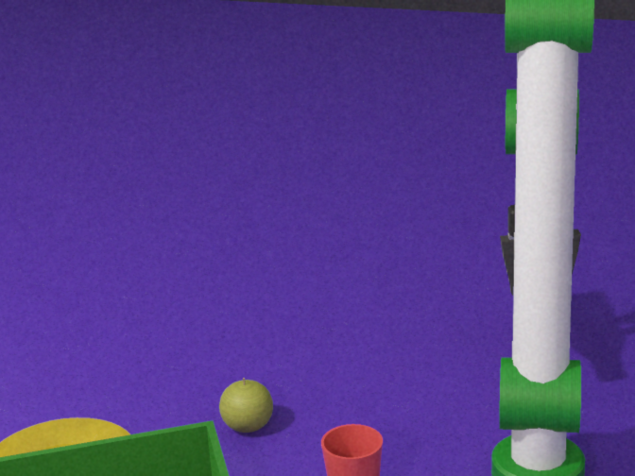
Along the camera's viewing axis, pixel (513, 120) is 5.1 ft out.
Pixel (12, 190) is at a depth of 8.1 ft.
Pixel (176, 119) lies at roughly 9.3 ft from the camera.
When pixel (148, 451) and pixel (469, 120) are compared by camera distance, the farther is pixel (469, 120).
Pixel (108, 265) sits 7.0 ft from the camera.
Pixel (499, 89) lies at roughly 9.6 ft from the camera.
